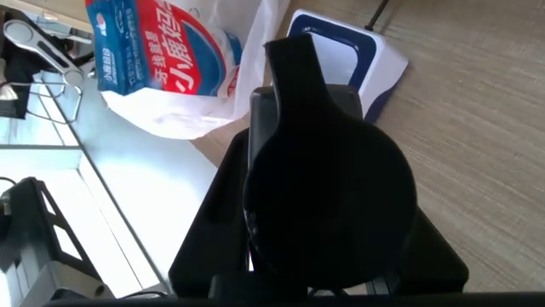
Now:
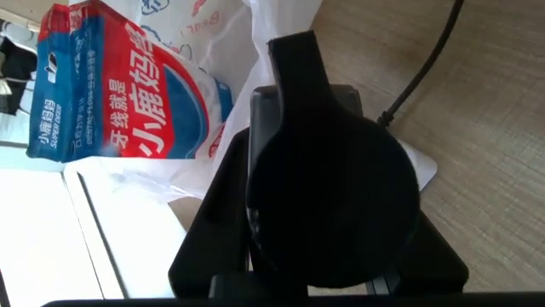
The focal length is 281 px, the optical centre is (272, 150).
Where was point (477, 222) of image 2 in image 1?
[439, 94]
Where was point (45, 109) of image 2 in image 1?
[104, 55]
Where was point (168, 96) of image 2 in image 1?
[190, 45]
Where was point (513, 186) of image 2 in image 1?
[463, 61]
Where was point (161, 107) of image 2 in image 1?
[186, 52]
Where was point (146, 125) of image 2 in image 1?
[178, 66]
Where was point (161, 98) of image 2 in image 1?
[185, 46]
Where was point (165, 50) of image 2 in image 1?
[181, 9]
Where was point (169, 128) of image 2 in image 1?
[195, 69]
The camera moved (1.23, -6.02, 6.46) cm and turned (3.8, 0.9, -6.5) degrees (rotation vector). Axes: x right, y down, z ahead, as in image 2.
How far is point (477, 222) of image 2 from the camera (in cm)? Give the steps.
Same point in image 1: (439, 94)
Lens distortion: small
Without the rotation = (439, 94) rotated by (-3.8, -0.9, 6.5) degrees = (436, 132)
Parallax in y = 132 − 222 = -90 px
Pixels from centre = 132 − 150 = -18 px
Depth = (focal length × move down − pixels from centre × move ahead) ÷ parallax = (281 × (-6.02) − (-18) × 6.46) ÷ (-90) = (-1691.62 − (-116.28)) ÷ (-90) = -1575.34 ÷ (-90) = 17.5 cm
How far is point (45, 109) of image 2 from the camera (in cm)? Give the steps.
Same point in image 1: (104, 55)
Lens distortion: small
Without the rotation = (104, 55) rotated by (-3.8, -0.9, 6.5) degrees = (112, 56)
Parallax in x = 112 − 45 = 67 px
Pixels from centre = 112 − 272 = -160 px
Depth = (focal length × move right − pixels from centre × move ahead) ÷ parallax = (281 × 1.23 − (-160) × 6.46) ÷ 67 = (345.63 − (-1033.6)) ÷ 67 = 1379.23 ÷ 67 = 20.6 cm
